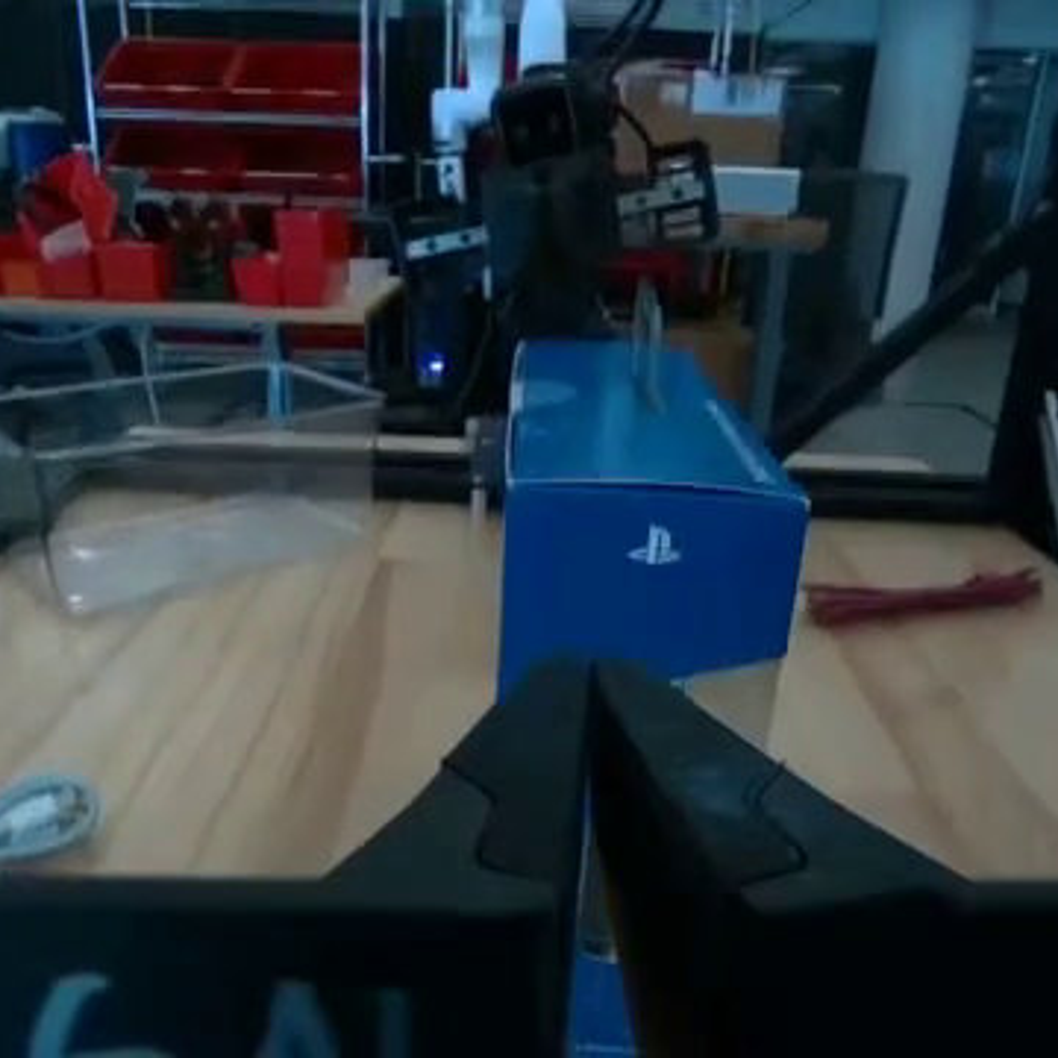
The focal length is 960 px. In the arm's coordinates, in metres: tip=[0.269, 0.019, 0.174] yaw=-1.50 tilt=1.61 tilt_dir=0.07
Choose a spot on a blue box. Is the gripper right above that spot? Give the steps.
Blue box: at (653, 498)
Spot straight below the gripper: below the image
Offset right in the image: about 0.020 m
Offset up in the image: about 0.096 m
Image right, in the arm's axes = (cos(yaw), sin(yaw)) = (cos(-1.50), sin(-1.50)) = (0.071, -0.997)
Image up, in the arm's axes = (-sin(yaw), cos(yaw)) = (0.997, 0.071)
Move = offset right * image right + offset up * image up = 0.020 * (0.071, -0.997) + 0.096 * (0.997, 0.071) = (0.097, -0.013) m
New position = tip + move = (0.269, 0.019) + (0.097, -0.013) = (0.366, 0.006) m
Length of the move = sqrt(0.097^2 + (-0.013)^2) = 0.098 m
Lined up (within 0.02 m)? 0.098 >= 0.02, so no
